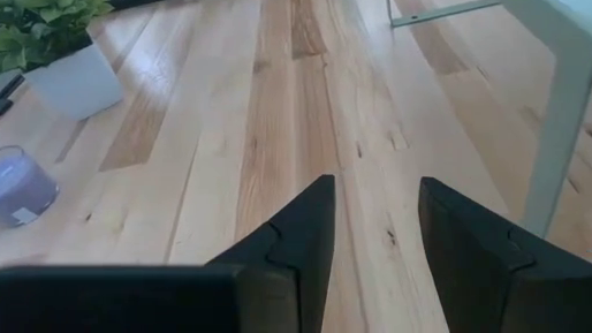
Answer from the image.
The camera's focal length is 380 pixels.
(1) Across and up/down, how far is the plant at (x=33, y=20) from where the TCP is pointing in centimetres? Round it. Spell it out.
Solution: twenty-seven centimetres to the left, three centimetres up
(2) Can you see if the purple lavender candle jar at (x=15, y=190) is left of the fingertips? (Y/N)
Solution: Y
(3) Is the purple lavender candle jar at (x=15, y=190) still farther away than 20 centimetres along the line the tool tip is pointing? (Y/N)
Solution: N
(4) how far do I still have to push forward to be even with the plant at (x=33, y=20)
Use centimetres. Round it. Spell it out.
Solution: twenty-three centimetres
